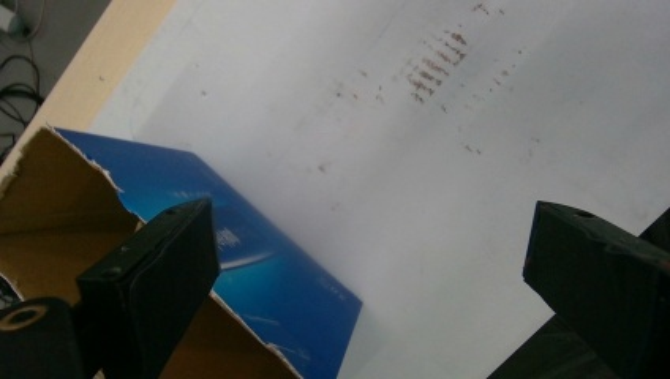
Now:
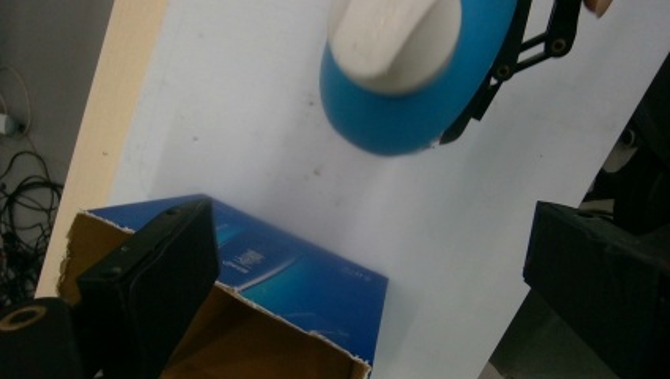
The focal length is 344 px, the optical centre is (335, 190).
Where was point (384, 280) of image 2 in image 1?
[358, 303]
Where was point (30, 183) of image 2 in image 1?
[17, 91]
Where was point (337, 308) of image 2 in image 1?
[303, 323]
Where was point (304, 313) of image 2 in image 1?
[266, 319]
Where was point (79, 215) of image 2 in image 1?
[43, 130]
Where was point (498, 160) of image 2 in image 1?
[516, 214]
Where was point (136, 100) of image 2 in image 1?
[153, 32]
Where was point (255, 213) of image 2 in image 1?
[242, 191]
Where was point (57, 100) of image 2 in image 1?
[73, 15]
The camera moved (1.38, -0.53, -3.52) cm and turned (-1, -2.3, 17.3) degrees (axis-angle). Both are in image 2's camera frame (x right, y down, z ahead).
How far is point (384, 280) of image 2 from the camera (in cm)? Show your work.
Match in image 1: (358, 303)
Lens distortion: small
With the camera's turn undone = (358, 303) rotated by (1, 2.3, -17.3) degrees = (403, 283)
Parallax in x = 403 − 384 = 19 px
Pixels from centre = 403 − 335 = 68 px
Depth = (focal length × move right − pixels from centre × move ahead) / parallax = (344 × 1.38 − 68 × (-3.52)) / 19 = (474.72 − (-239.36)) / 19 = 714.08 / 19 = 37.6 cm
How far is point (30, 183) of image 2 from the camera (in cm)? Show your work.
Match in image 1: (17, 91)
Lens distortion: small
With the camera's turn undone = (17, 91) rotated by (1, 2.3, -17.3) degrees = (26, 182)
Parallax in x = 26 − 30 = -4 px, too small to triangulate
Estimated depth ≈ 131.7 cm
